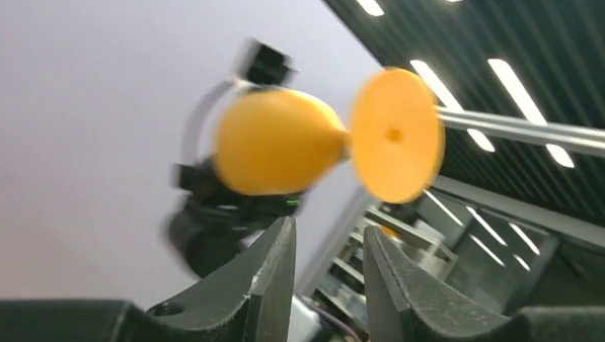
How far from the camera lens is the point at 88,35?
26.78 inches

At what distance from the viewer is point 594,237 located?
3.793 m

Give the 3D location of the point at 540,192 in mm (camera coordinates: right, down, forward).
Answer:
(2276, 208, 4028)

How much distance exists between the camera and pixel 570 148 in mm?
706

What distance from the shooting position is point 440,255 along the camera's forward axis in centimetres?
458.1

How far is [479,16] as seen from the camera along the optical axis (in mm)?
2551

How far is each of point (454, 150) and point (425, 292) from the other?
4.615m

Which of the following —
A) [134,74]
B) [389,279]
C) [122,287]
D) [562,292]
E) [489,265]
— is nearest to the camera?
[389,279]

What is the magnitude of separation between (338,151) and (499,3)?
2485 millimetres

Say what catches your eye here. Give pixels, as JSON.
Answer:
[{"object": "yellow glass", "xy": [283, 142]}]

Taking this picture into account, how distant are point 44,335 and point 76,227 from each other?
787mm

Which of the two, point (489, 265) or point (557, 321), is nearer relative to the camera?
point (557, 321)

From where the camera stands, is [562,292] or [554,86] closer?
[554,86]

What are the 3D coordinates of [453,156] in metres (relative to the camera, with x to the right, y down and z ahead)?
(1.610, -0.156, 4.566)

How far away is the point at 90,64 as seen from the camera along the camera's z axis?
0.690 meters

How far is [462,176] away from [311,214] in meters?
4.248

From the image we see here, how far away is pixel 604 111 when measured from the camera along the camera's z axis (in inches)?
100.96

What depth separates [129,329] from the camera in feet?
0.115
